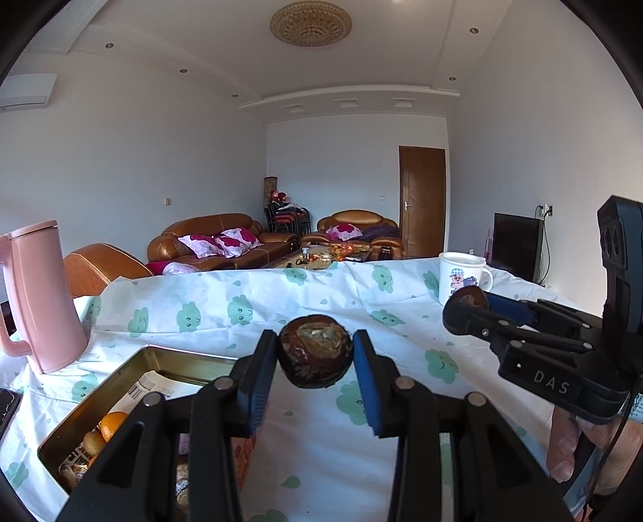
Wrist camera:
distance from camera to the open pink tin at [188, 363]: 22.9 cm
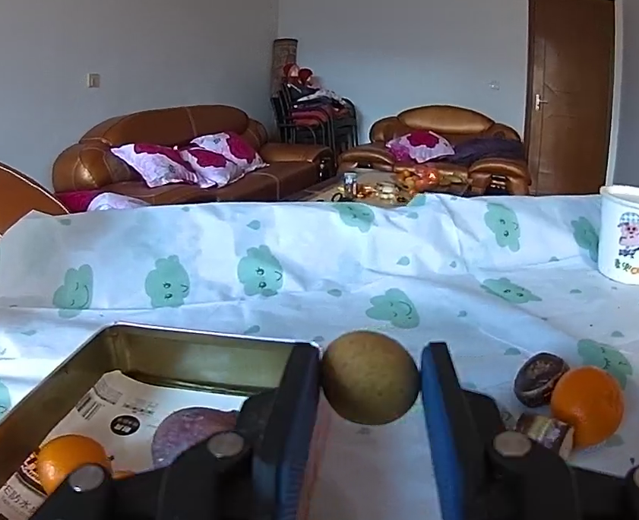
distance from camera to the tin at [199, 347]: 28.3 cm
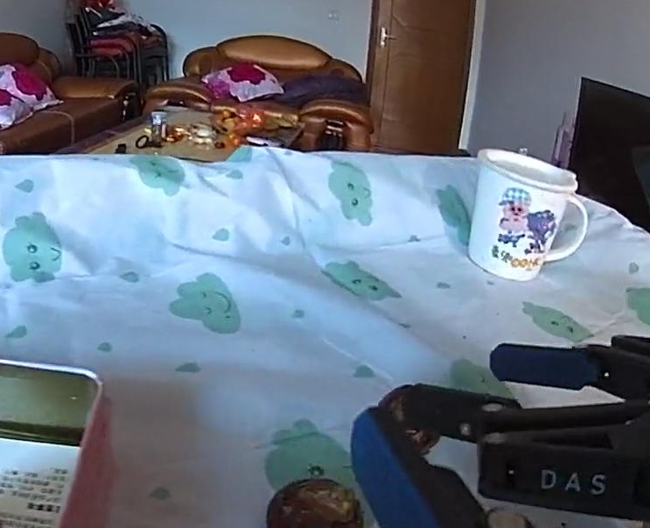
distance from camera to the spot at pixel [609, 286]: 45.6 cm
